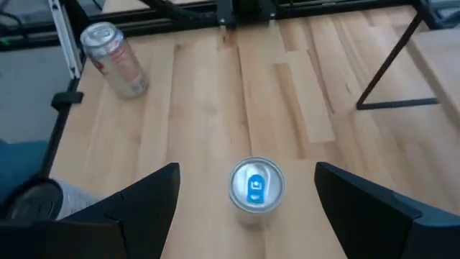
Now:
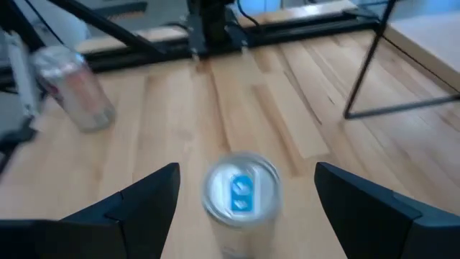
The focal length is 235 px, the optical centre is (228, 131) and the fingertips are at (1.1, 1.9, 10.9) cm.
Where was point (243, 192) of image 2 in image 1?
[257, 188]
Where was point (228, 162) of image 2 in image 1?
[248, 162]
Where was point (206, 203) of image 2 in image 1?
[230, 192]
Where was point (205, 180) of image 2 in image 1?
[230, 175]
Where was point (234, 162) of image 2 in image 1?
[252, 162]
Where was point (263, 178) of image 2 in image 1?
[272, 178]
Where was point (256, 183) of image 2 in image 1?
[267, 182]
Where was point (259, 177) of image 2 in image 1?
[270, 177]
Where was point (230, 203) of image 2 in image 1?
[247, 195]
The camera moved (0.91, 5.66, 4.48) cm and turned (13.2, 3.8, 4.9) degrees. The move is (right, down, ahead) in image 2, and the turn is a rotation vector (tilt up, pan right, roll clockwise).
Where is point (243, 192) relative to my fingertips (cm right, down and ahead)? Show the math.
In image 1: (257, 188)
Lens distortion: small
With the camera's turn undone = (257, 188) rotated by (-13.2, -3.8, -4.9) degrees = (251, 247)
Parallax in y = 247 - 192 = 55 px
Pixels from centre = 247 - 131 = 116 px
Depth = (focal length · move down - pixels from centre · move ahead) / parallax = (235 · 5.66 - 116 · 4.48) / 55 = (1330.1 - 519.68) / 55 = 810.42 / 55 = 14.7 cm
Right of the camera = (x - centre x) · depth / focal length = (243 - 228) · 14.7 / 235 = 0.9 cm
Down from the camera = (y - centre y) · depth / focal length = (192 - 131) · 14.7 / 235 = 3.8 cm
Offset = (right, down, depth) - fingertips = (0.9, 3.8, 14.7) - (1.1, 1.9, 10.9) = (-0.2, 1.9, 3.8) cm
Between the fingers? no
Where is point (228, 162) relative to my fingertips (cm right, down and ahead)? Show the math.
In image 1: (248, 162)
Lens distortion: small
With the camera's turn undone = (248, 162) rotated by (-13.2, -3.8, -4.9) degrees = (238, 218)
Parallax in y = 218 - 162 = 56 px
Pixels from centre = 218 - 131 = 87 px
Depth = (focal length · move down - pixels from centre · move ahead) / parallax = (235 · 5.66 - 87 · 4.48) / 56 = (1330.1 - 389.76) / 56 = 940.34 / 56 = 16.8 cm
Right of the camera = (x - centre x) · depth / focal length = (228 - 228) · 16.8 / 235 = 0.0 cm
Down from the camera = (y - centre y) · depth / focal length = (162 - 131) · 16.8 / 235 = 2.2 cm
Offset = (right, down, depth) - fingertips = (0.0, 2.2, 16.8) - (1.1, 1.9, 10.9) = (-1.1, 0.3, 5.9) cm
Between the fingers? no
